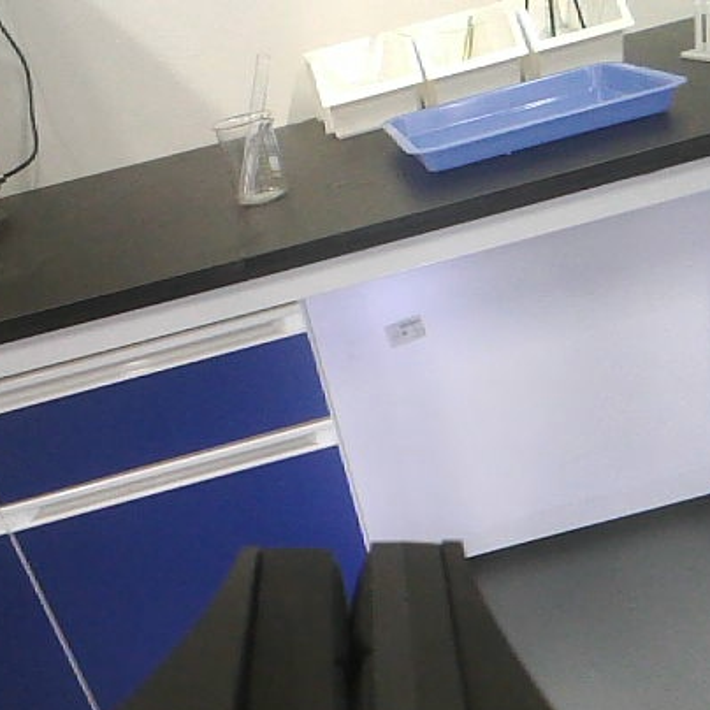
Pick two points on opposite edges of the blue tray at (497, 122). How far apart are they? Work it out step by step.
Physical span ~ 32.3 cm
Edges: (402, 148), (673, 75)
Span in the image = sqrt((673 - 402)**2 + (148 - 75)**2) = 281 px
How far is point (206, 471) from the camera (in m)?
1.003
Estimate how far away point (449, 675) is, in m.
0.086
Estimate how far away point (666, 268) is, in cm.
134.8
